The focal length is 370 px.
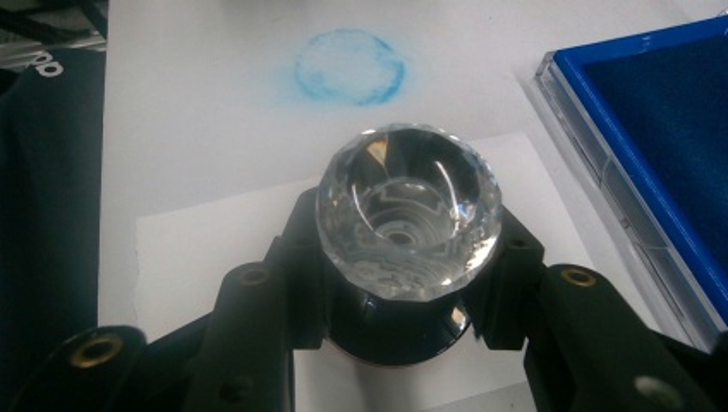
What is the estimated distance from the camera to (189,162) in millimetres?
146

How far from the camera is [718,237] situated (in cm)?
11.7

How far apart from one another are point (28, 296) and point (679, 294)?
22.5 centimetres

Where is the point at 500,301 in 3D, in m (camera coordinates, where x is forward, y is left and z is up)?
(0.078, -0.029, -0.020)

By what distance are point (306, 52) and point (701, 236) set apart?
163mm

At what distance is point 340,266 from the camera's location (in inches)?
2.99

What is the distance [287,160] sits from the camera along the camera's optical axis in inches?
5.73

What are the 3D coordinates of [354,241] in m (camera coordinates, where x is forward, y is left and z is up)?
(0.076, 0.002, -0.007)

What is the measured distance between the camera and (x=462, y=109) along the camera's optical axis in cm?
15.6

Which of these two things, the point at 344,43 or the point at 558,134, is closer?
the point at 558,134

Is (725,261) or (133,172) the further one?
(133,172)

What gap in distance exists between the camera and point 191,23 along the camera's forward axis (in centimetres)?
17.8

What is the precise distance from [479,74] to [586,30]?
0.061 meters

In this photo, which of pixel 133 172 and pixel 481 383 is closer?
pixel 481 383

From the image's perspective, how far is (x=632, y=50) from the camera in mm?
150

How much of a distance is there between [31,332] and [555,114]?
0.700ft

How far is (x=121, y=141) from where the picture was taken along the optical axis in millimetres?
150
